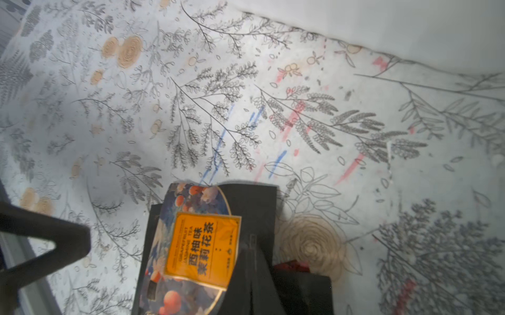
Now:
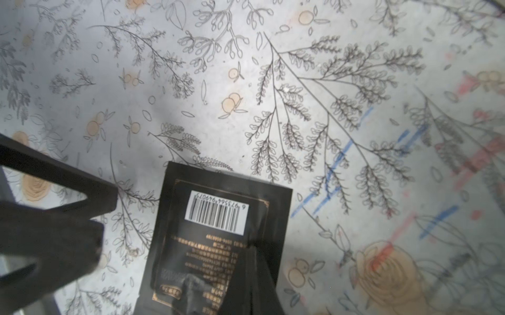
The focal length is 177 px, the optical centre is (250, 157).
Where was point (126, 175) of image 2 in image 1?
[97, 195]
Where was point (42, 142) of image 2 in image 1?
[43, 191]
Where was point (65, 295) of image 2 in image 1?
[63, 296]
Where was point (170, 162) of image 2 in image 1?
[123, 177]
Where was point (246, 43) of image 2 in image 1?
[161, 86]
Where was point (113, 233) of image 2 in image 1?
[92, 239]
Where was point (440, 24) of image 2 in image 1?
[262, 44]
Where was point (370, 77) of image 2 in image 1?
[230, 86]
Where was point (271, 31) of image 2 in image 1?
[174, 75]
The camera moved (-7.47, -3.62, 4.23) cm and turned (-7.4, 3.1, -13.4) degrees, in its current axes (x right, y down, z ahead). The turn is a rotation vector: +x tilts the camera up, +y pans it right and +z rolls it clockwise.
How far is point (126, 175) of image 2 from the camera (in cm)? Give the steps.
Match in image 1: (97, 195)
Lens distortion: small
With the camera's turn undone = (97, 195) rotated by (7.4, -3.1, 13.4) degrees = (78, 134)
Disparity in x = 78 − 126 = -48 px
Pixels from centre = 78 − 250 = -172 px
Depth = (focal length × move right − pixels from centre × move ahead) / disparity = (177 × (-7.47) − (-172) × 4.23) / (-48) = (-1322.19 − (-727.56)) / (-48) = -594.63 / (-48) = 12.4 cm
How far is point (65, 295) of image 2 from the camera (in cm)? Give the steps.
Match in image 1: (63, 296)
Lens distortion: small, but non-square pixels can throw off triangulation
Depth by eye ≈ 12.7 cm
